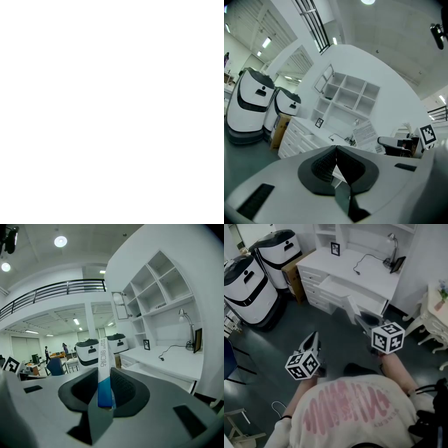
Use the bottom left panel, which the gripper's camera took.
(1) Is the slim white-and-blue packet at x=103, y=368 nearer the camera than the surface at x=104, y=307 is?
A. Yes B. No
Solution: A. Yes
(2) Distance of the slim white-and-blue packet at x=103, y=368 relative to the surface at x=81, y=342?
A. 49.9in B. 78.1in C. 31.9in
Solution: A. 49.9in
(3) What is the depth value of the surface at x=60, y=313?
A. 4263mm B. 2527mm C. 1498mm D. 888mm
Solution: B. 2527mm
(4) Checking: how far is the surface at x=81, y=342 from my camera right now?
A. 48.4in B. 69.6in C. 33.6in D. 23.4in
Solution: A. 48.4in
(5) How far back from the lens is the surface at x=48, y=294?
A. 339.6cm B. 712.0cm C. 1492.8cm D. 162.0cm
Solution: D. 162.0cm
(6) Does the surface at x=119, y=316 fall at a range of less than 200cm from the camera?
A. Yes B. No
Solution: A. Yes
